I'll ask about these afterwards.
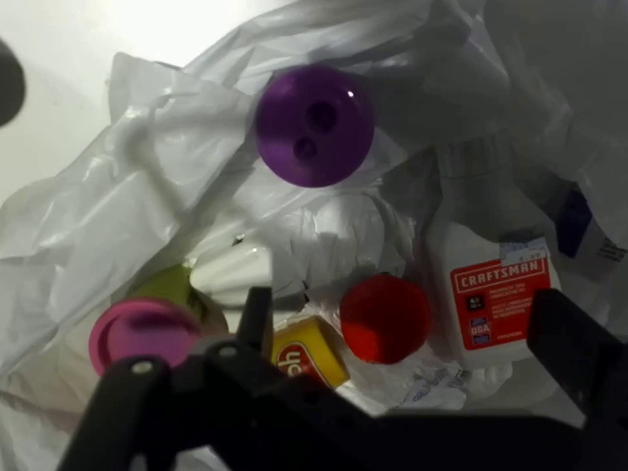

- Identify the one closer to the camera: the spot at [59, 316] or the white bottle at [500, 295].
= spot at [59, 316]
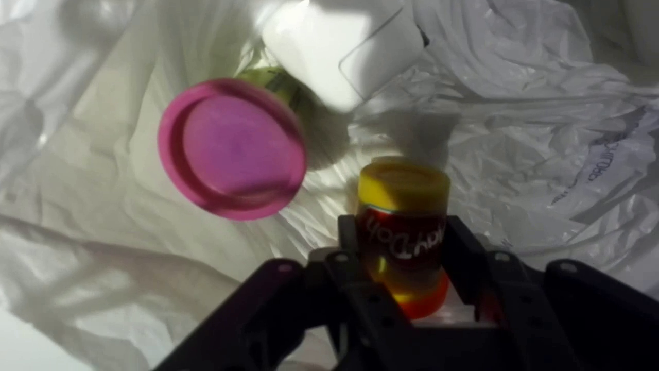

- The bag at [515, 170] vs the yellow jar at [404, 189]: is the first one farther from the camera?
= Yes
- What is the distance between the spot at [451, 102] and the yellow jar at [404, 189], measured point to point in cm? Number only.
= 4.7
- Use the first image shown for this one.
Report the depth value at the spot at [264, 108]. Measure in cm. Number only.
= 17.5
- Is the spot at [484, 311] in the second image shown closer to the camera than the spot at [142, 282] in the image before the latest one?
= Yes
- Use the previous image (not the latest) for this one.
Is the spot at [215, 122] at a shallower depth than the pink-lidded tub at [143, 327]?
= Yes
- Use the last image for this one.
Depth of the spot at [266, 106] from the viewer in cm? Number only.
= 11.7
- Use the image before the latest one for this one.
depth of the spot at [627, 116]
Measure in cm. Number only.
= 14.1
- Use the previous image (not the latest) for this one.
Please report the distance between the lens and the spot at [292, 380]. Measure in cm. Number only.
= 9.6
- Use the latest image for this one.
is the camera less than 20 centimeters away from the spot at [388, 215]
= Yes
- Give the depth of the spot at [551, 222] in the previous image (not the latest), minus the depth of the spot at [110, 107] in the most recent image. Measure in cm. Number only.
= 3.5
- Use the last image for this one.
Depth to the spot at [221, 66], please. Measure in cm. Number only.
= 15.2
